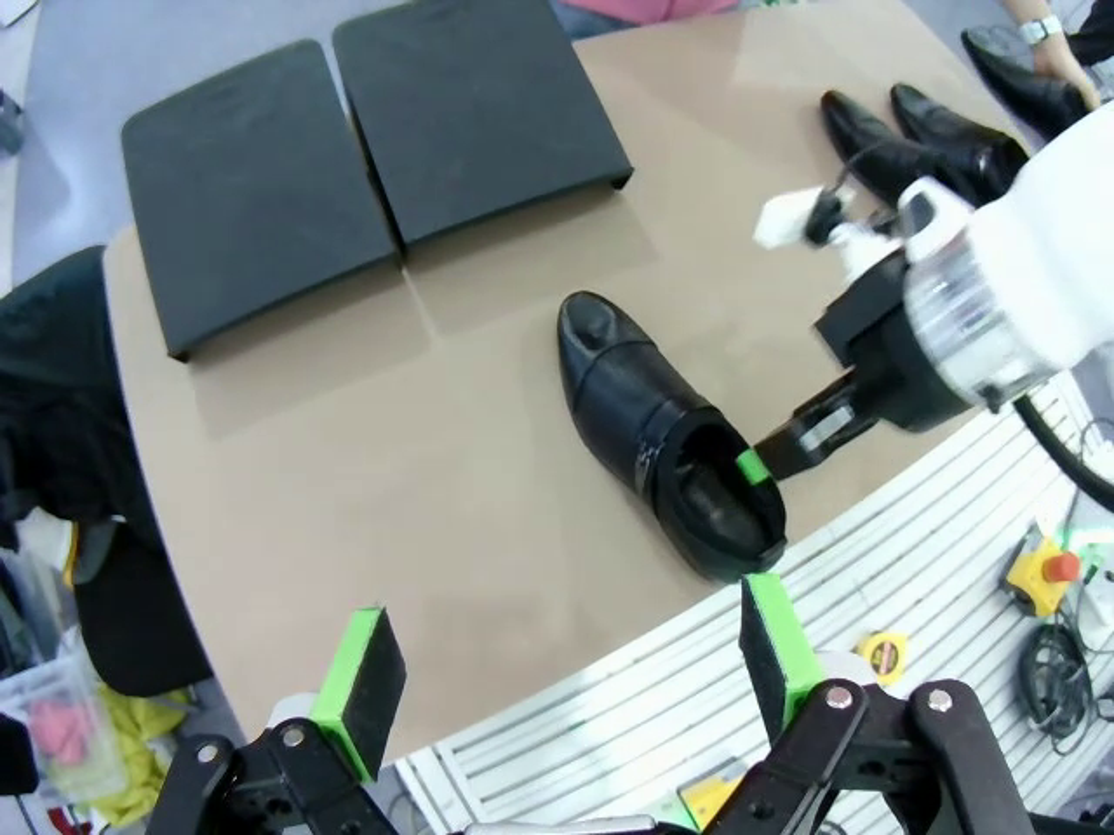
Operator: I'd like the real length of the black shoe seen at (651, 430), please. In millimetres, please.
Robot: 256 mm
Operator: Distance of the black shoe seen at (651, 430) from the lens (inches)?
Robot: 17.9 in
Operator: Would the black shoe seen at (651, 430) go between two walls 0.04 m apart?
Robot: No
